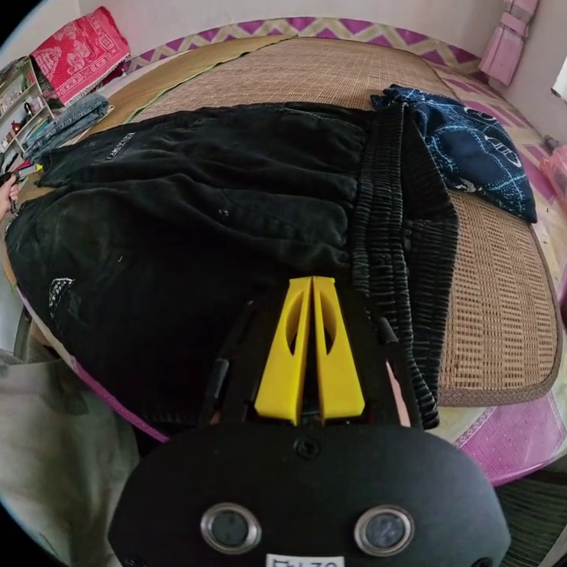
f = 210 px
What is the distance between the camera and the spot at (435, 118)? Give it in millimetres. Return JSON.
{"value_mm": 323}
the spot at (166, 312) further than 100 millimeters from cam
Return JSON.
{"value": true}
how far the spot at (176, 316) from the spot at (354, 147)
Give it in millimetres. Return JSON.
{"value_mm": 434}
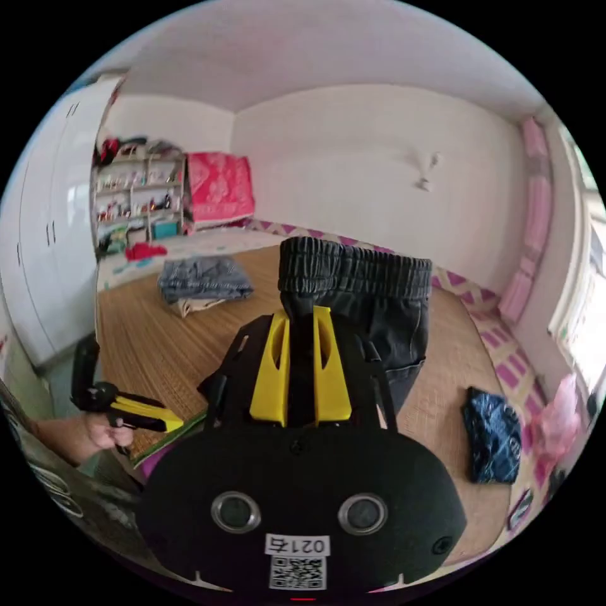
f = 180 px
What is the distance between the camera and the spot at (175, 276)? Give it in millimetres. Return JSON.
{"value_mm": 838}
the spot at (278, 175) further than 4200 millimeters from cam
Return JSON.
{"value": false}
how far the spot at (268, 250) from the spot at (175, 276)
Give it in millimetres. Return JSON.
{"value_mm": 1608}
